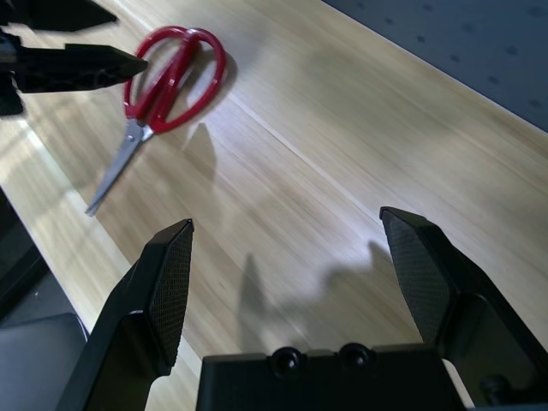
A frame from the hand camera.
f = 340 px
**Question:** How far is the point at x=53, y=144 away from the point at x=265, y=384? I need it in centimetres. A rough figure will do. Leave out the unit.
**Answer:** 33

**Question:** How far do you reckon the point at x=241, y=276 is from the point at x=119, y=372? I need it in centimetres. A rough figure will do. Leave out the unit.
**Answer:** 16

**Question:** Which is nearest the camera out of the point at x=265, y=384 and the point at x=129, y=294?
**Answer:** point at x=265, y=384

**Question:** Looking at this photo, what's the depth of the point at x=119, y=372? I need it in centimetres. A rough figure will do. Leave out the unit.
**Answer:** 7

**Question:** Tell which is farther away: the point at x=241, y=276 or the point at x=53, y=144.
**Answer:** point at x=53, y=144

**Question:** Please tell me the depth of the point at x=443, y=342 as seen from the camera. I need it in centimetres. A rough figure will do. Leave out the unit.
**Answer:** 9

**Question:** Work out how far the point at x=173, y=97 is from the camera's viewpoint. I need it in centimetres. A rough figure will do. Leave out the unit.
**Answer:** 28

